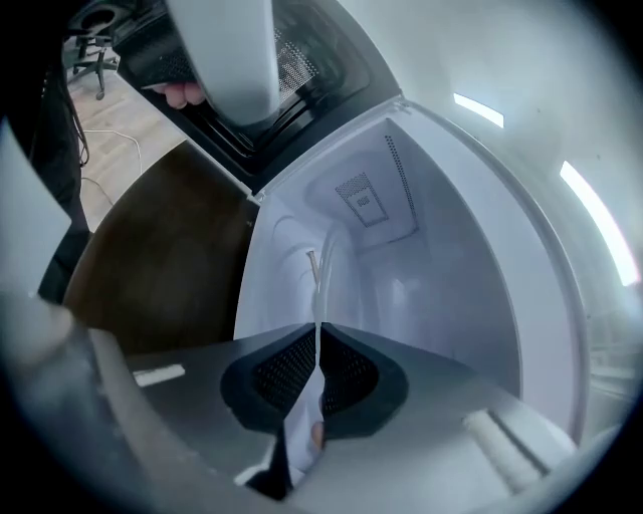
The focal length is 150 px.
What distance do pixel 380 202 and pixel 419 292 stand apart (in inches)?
7.80

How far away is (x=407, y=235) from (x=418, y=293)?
5.05 inches

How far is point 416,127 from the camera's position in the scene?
90 millimetres

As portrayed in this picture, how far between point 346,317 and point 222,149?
1.088ft

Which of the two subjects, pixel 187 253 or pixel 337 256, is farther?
pixel 337 256

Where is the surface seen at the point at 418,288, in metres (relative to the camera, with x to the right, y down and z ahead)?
(0.199, 0.077, 0.280)

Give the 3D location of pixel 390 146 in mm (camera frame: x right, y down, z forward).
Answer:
(78, -121, 146)

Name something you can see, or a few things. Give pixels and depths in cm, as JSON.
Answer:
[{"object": "plate", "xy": [323, 291], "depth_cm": 23.9}]

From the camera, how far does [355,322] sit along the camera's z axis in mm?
281

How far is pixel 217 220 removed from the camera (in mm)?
174

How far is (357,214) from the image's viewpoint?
0.953 feet

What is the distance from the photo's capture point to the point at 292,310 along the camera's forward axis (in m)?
0.19

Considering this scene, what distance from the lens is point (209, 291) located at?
0.475 feet

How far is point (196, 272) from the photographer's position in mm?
139

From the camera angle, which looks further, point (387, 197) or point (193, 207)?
point (387, 197)

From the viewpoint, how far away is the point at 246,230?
20.8cm

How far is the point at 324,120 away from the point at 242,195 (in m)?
0.16
